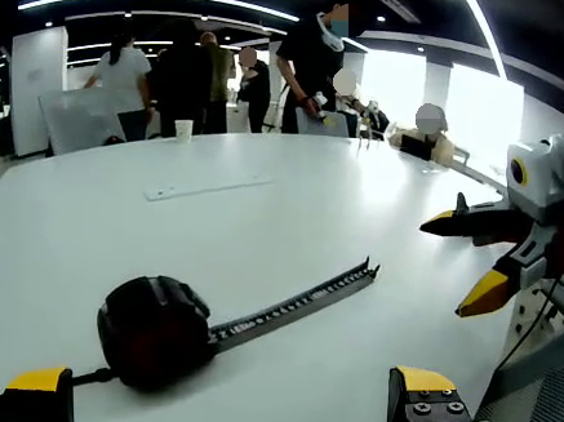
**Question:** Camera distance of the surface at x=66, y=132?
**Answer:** 79.9 cm.

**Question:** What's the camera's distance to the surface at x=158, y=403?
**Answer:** 15.6 cm.

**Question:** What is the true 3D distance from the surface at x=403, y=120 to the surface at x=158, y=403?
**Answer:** 641.8 cm.

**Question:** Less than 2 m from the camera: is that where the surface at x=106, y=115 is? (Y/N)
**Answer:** Y.

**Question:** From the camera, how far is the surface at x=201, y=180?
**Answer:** 61.3 cm.

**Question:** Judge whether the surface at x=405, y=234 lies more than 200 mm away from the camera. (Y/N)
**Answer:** Y.

